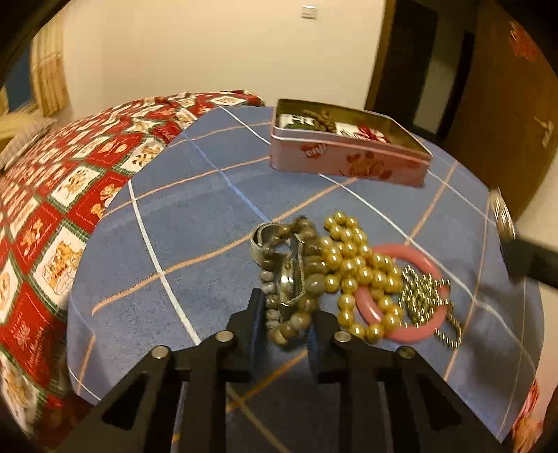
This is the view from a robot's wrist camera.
**Can you tell me which is farther away, the spot at pixel (154,170) or the spot at pixel (300,67)? Tell me briefly.**
I think the spot at pixel (300,67).

**Can you tell me which is farther away, the spot at pixel (197,281) or the spot at pixel (161,185)? Tell me briefly.**
I think the spot at pixel (161,185).

**Can you tell me which is farther away, the spot at pixel (243,185) or the spot at pixel (444,301)? Tell me briefly.**
I think the spot at pixel (243,185).

